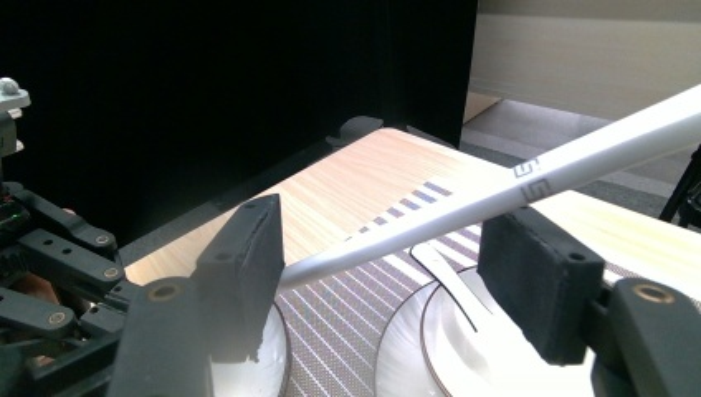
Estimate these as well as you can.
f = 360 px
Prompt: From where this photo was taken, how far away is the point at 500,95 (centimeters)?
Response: 159.1 centimeters

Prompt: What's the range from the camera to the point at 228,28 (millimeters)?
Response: 1169 millimeters

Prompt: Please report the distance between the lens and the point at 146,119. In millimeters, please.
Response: 1122 millimeters

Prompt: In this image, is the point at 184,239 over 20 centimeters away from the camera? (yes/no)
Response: yes

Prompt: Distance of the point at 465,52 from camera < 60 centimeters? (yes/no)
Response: no

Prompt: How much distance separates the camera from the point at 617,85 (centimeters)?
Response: 124.4 centimeters

